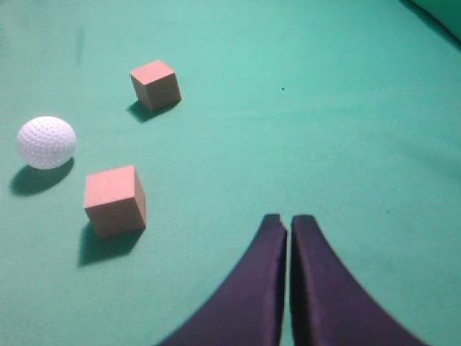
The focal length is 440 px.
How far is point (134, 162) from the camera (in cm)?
34.5
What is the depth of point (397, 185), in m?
0.307
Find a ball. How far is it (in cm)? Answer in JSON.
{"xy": [45, 142], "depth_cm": 32.2}
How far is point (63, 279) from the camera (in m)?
0.265
